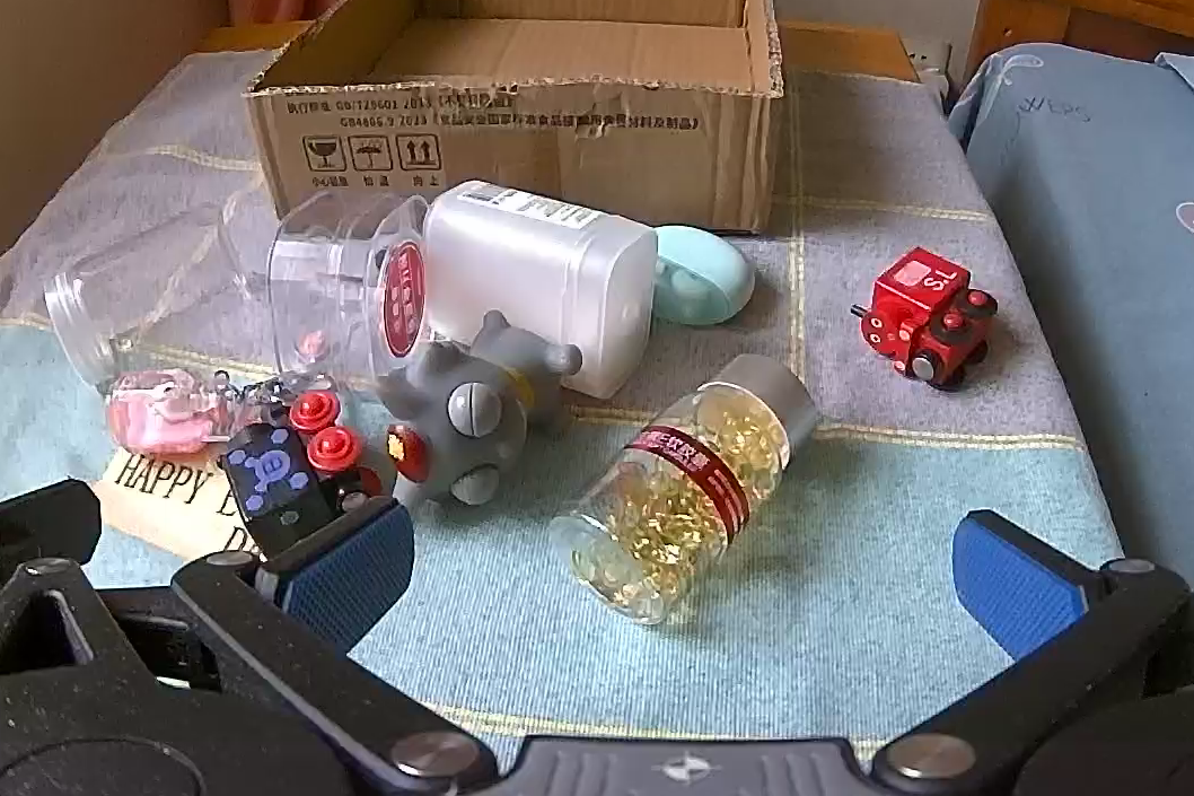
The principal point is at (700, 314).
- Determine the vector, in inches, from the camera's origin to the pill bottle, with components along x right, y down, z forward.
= (0.0, 2.0, 9.7)
